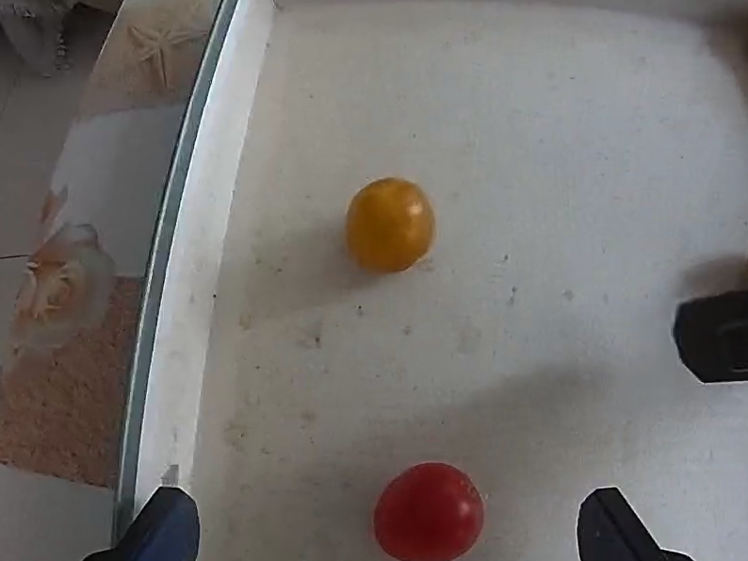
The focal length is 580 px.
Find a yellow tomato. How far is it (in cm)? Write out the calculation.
Position in the image: (389, 223)
Opposite edges: (390, 177), (390, 272)
Size in the image = 272 - 177 = 95 px
Physical size ≈ 2.3 cm
Depth = focal length × physical size / size in the image = 580 × 2.3 / 95 = 14.0 cm
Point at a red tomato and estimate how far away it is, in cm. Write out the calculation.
Position in the image: (430, 513)
Opposite edges: (373, 510), (483, 518)
Size in the image = √((483 - 373)² + (518 - 510)²) = 110 px
Physical size ≈ 2.3 cm
Depth = focal length × physical size / size in the image = 580 × 2.3 / 110 = 12.1 cm
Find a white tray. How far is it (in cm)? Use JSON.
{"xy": [232, 91], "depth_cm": 15.5}
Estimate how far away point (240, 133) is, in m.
0.165
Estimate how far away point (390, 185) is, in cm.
13.7
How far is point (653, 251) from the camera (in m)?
0.146
